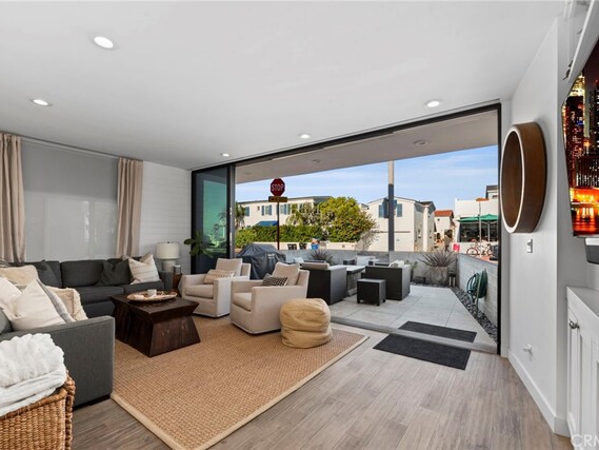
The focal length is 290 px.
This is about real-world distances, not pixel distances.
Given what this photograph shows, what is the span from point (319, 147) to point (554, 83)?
2.78 meters

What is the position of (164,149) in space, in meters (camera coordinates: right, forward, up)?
(-2.08, 4.51, 1.17)

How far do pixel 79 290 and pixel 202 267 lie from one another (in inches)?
87.8

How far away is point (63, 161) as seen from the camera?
437cm

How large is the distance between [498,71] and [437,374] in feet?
8.30

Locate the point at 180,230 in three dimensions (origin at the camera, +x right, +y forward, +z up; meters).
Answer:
(-2.39, 5.87, -0.11)

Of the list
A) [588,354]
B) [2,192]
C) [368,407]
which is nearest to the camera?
[588,354]

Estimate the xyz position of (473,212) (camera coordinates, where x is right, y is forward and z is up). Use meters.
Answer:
(4.30, 7.32, 0.31)

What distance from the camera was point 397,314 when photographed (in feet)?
14.3

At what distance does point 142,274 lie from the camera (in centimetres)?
441

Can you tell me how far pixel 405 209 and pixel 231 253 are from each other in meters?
6.25

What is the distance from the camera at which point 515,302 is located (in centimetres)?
261

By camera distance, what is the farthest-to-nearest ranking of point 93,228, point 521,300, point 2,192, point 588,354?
point 93,228 → point 2,192 → point 521,300 → point 588,354

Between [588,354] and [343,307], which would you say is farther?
[343,307]

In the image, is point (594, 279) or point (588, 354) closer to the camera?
point (588, 354)

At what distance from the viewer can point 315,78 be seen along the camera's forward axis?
2.45 metres

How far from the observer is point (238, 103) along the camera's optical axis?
2.93 meters

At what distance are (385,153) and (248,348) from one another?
11.4 ft

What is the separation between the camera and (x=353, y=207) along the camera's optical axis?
10.0 meters

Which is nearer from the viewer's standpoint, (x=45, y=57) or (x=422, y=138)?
(x=45, y=57)

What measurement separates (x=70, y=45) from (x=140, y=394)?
251 cm

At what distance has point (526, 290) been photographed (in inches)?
90.9

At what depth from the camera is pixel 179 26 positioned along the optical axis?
1.83m
